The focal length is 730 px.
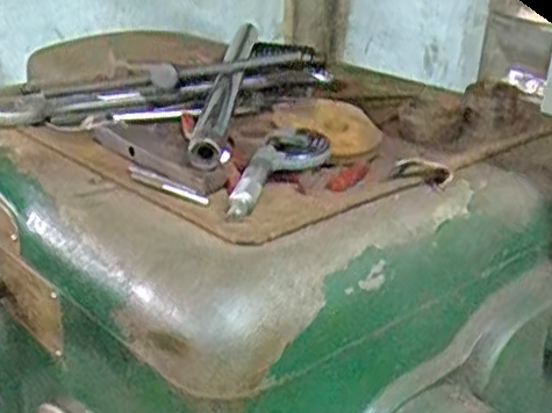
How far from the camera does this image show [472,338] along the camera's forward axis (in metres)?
0.530

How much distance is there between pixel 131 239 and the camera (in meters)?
0.441

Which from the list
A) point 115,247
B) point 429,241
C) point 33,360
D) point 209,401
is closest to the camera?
point 209,401

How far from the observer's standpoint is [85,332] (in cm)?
47.7

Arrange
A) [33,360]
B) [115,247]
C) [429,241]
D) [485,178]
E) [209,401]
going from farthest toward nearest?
[33,360] → [485,178] → [429,241] → [115,247] → [209,401]

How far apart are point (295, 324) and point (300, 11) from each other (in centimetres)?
189.3

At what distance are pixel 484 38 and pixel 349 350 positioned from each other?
1.489 metres

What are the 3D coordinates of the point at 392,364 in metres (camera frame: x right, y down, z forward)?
(0.075, 0.103, 0.478)

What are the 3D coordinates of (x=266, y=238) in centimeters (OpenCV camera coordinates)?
(-0.6, 1.9, 44.1)

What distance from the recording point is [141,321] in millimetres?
414

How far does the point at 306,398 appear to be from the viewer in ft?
1.405

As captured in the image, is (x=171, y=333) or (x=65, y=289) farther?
(x=65, y=289)

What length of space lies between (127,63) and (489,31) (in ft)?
4.049

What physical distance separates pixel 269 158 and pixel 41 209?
0.166 m

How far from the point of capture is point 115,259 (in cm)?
43.6

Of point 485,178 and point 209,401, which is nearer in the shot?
point 209,401

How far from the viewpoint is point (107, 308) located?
0.446 meters

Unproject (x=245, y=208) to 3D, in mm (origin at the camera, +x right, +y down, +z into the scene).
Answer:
(-20, 1, 475)

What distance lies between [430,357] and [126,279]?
0.727ft

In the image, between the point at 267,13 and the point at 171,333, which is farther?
the point at 267,13

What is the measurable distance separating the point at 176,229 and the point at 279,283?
0.278 ft

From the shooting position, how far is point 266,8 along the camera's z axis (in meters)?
2.157

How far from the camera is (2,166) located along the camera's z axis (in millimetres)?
555
